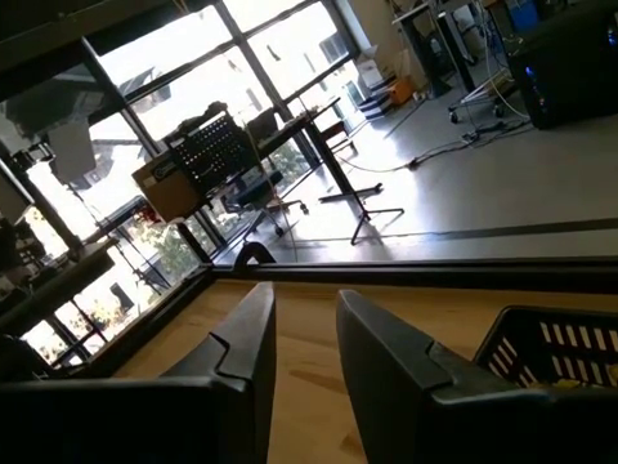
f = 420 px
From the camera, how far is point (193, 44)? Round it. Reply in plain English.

Maybe 4.0 metres.

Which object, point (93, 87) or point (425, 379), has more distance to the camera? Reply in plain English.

My answer is point (93, 87).

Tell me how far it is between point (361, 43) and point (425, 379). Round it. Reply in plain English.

approx 5.2 metres

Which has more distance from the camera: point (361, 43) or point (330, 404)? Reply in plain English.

Point (361, 43).

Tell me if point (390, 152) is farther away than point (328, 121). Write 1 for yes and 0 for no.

0

